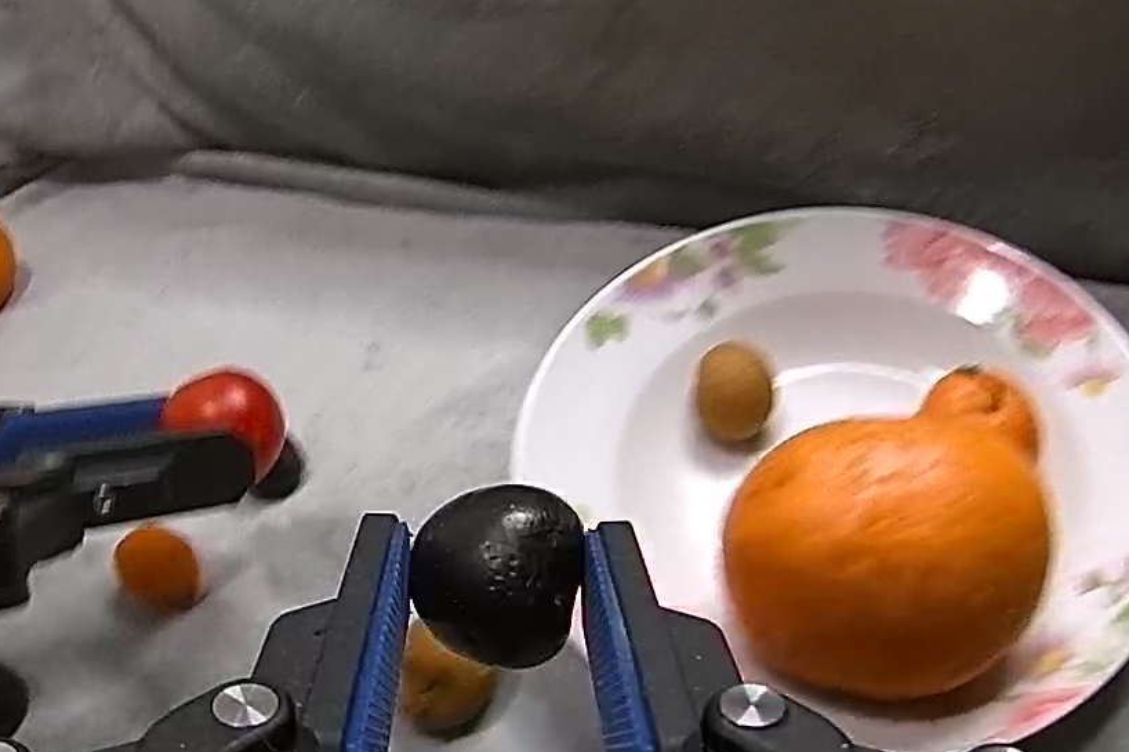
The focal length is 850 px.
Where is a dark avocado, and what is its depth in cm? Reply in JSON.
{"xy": [497, 573], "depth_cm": 11.4}
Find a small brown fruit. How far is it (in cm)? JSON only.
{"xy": [736, 393], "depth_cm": 22.8}
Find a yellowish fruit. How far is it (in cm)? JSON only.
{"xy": [446, 687], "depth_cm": 18.5}
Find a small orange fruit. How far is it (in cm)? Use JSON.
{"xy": [156, 566], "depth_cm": 23.1}
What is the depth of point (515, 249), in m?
0.335
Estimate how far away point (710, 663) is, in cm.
8.9
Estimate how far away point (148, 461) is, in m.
0.166
